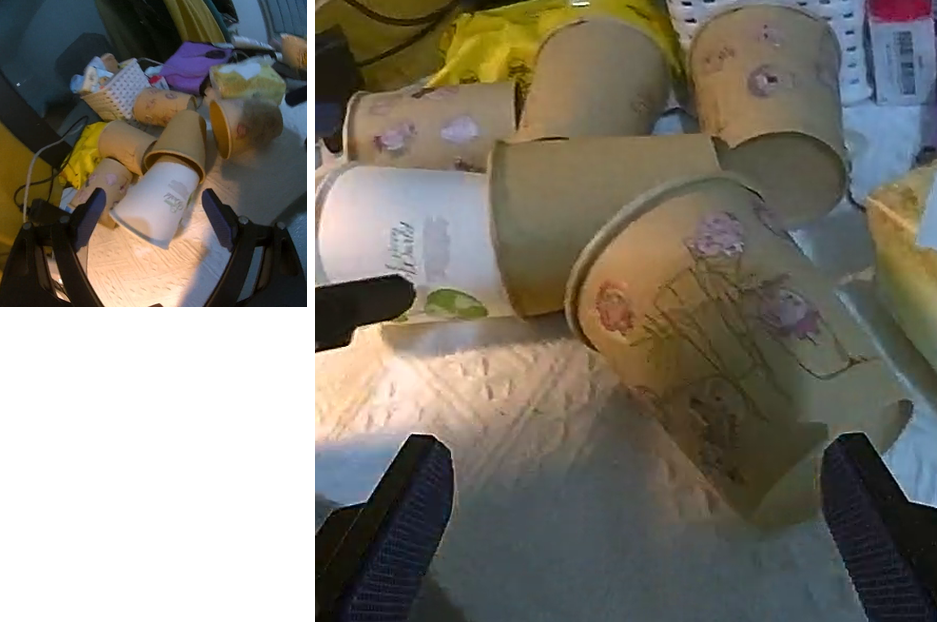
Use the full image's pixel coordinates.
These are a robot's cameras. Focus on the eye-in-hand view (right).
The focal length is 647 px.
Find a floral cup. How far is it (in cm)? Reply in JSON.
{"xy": [729, 341], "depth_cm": 15.4}
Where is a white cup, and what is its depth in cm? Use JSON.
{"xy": [408, 240], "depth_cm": 22.0}
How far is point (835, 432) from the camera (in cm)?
13.9
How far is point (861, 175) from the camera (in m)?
0.275
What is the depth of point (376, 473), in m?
0.218
